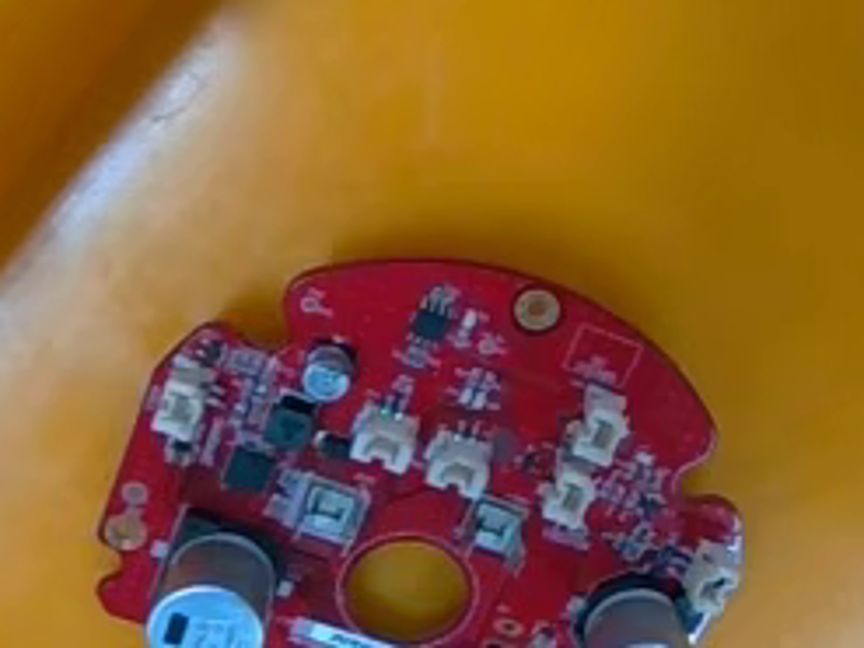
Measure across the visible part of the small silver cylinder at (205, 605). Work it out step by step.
True size ≈ 1.5 cm
Edges: (157, 590), (264, 625)
Size in the image = √((264 - 157)² + (625 - 590)²) = 113 px
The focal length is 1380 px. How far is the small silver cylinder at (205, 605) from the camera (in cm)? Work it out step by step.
Distance from the camera = focal length · true size / size in the image = 1380 · 1.5 / 113 = 18.3 cm
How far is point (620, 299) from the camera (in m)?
0.209
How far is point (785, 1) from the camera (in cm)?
20.1
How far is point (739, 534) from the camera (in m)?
0.210
